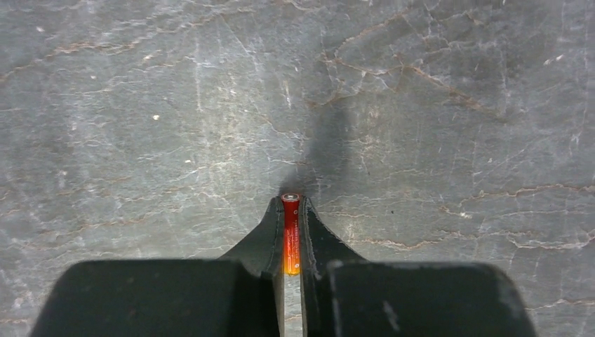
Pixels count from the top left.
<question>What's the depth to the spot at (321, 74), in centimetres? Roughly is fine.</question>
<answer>14</answer>
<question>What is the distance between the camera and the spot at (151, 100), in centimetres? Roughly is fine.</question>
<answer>14</answer>
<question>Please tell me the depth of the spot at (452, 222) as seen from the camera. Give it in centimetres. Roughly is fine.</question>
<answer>15</answer>
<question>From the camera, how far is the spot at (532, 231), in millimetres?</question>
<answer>152</answer>
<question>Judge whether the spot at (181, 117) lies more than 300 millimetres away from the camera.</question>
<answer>no</answer>
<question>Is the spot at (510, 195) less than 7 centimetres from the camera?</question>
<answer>no</answer>
